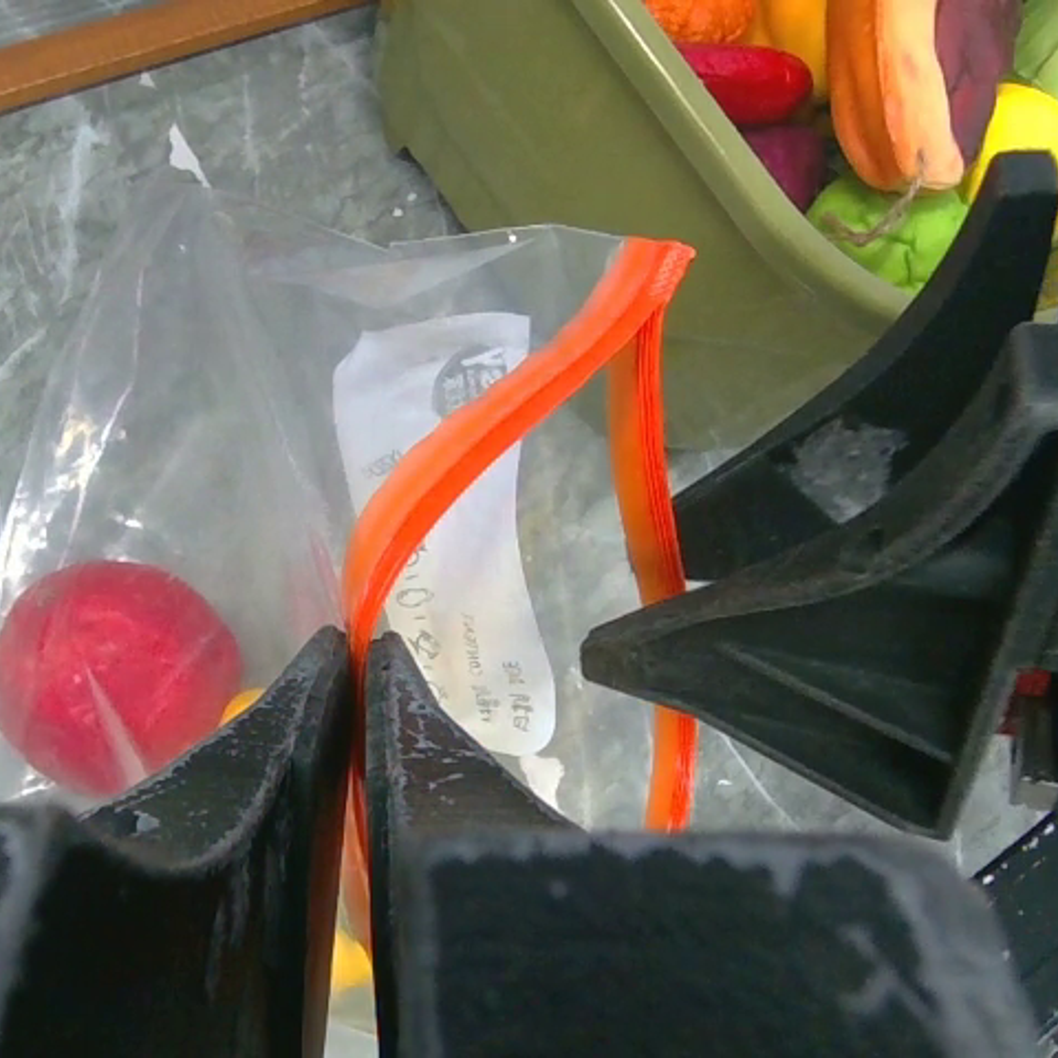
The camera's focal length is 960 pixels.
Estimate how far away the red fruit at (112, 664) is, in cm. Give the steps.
Actual span ≈ 7.3 cm
Edges: (20, 750), (194, 590)
Span in the image = √((194 - 20)² + (750 - 590)²) = 236 px
Distance from the camera = focal length × actual span / span in the image = 960 × 7.3 / 236 = 29.7 cm
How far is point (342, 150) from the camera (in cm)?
40.6
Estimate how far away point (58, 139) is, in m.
0.377
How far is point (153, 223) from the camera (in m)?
0.378
